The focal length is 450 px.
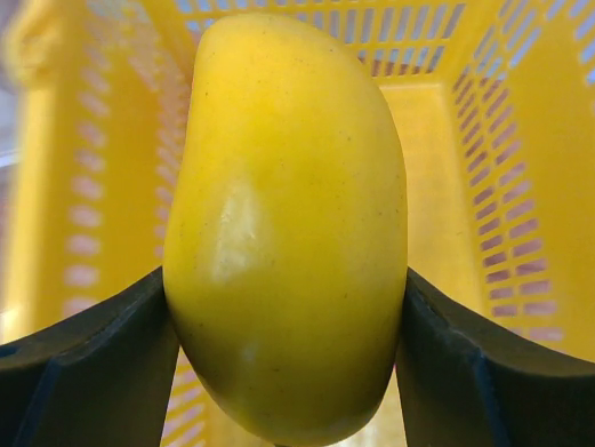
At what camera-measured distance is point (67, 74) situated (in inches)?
8.77

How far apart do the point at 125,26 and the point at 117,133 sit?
0.249 ft

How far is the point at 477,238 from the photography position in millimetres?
401

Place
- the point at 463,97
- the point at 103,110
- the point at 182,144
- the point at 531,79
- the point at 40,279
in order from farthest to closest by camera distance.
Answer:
the point at 463,97 → the point at 182,144 → the point at 531,79 → the point at 103,110 → the point at 40,279

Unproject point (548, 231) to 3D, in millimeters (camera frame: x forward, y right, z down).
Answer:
(305, 176, 5)

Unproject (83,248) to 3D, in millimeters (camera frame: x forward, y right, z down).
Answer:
(224, -107, 12)

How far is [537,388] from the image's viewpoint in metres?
0.052

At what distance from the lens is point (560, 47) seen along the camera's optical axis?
28.2cm

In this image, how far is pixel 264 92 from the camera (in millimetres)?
101

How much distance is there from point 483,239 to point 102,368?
1.217 feet

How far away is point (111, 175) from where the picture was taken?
25.5cm

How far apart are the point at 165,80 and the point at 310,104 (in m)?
0.285

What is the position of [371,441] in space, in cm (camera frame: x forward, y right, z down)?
(36.9, 6.2, 18.1)

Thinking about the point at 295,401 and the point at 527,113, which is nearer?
the point at 295,401

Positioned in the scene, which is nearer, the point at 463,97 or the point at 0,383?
the point at 0,383

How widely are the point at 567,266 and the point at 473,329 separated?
0.244m

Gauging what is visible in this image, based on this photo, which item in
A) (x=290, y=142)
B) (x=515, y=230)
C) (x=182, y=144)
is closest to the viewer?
(x=290, y=142)

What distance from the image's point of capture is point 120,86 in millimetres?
275

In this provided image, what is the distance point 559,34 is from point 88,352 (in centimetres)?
32.6

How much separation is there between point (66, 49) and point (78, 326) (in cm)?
18.5

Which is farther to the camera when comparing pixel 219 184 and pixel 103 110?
pixel 103 110

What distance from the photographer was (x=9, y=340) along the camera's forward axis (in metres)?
0.181

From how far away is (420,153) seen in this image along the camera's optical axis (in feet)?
1.434
